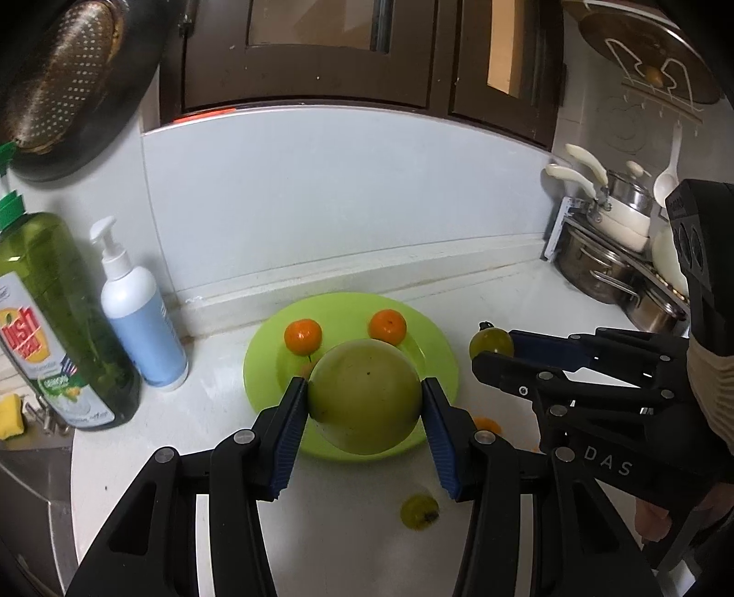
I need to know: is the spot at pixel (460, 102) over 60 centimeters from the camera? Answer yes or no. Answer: No
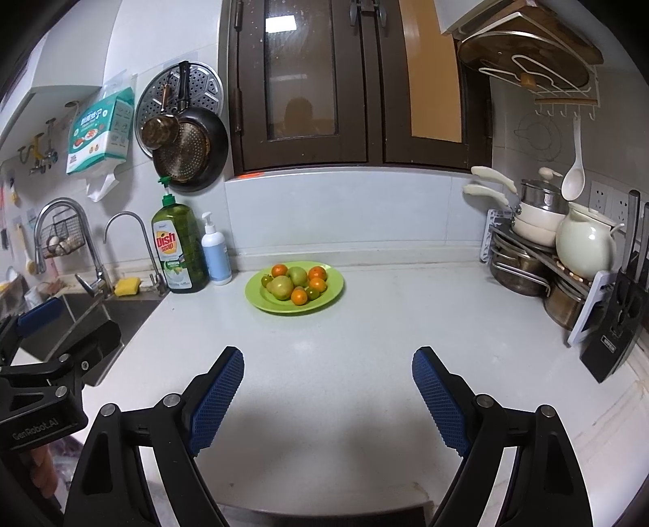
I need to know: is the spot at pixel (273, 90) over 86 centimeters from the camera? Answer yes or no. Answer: No
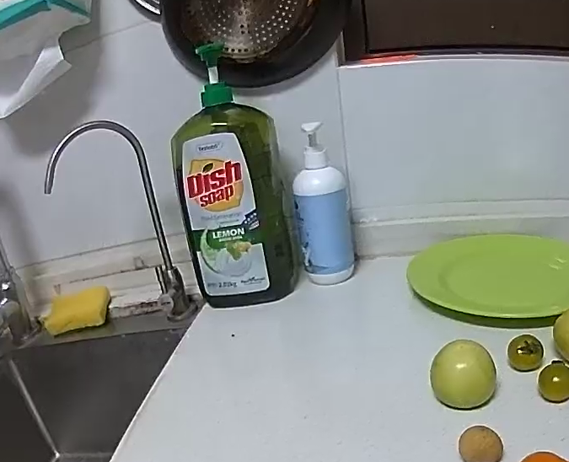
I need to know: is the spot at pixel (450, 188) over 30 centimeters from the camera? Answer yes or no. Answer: Yes
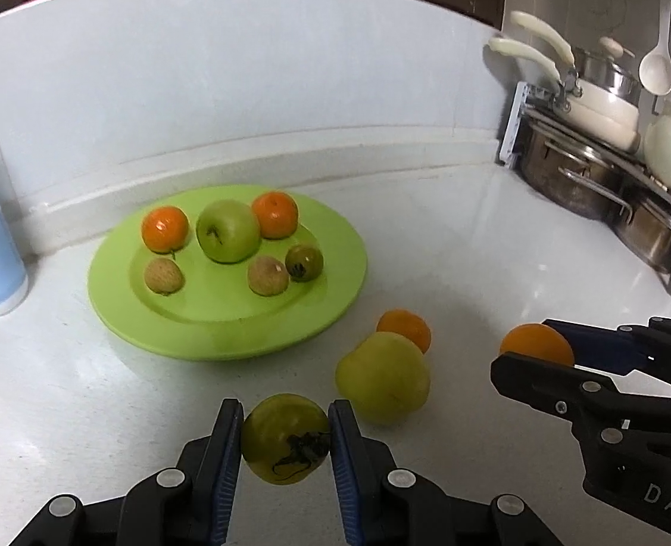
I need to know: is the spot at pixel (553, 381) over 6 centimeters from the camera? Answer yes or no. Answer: Yes
